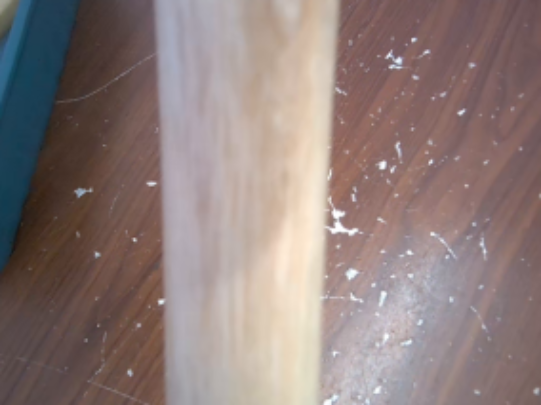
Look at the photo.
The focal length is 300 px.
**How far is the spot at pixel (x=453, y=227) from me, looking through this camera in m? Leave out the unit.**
0.253

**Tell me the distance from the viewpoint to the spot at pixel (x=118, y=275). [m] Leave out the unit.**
0.219

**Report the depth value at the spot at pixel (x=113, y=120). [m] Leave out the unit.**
0.247

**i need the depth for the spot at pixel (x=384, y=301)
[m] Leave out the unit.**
0.234

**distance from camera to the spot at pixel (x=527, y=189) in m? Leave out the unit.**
0.267

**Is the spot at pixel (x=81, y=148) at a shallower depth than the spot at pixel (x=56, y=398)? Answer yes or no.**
no

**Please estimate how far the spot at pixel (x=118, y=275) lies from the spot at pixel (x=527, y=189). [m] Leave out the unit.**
0.329

